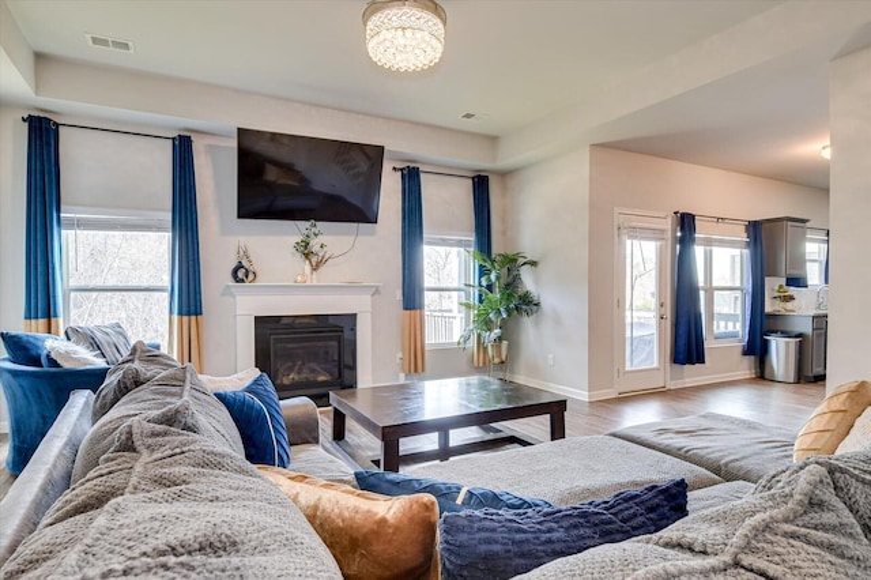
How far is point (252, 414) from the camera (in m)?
1.590
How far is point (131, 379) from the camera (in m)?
1.319
